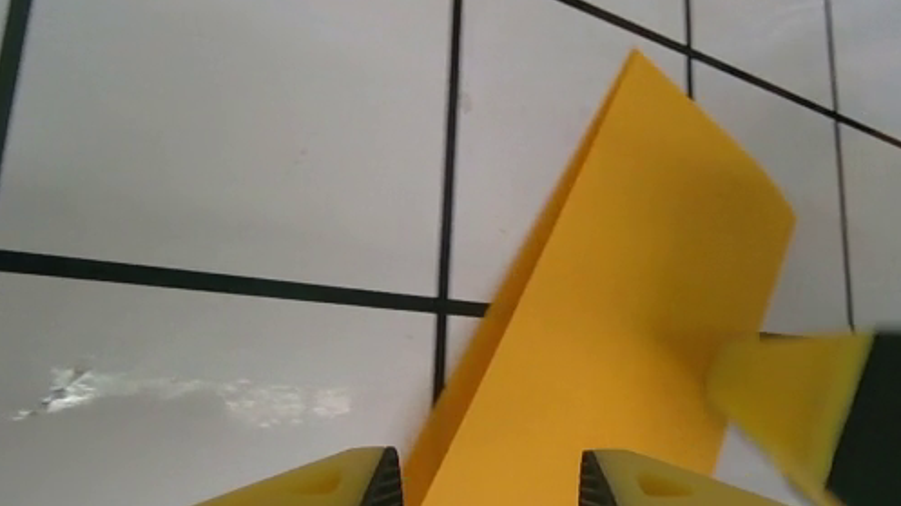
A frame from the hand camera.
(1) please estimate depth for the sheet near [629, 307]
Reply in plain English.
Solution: Estimated at 8.6 inches.
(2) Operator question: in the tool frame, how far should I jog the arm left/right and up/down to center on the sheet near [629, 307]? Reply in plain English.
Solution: The gripper should go 1.7 inches right and 1.9 inches down.
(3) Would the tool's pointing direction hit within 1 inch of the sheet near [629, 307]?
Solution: nope
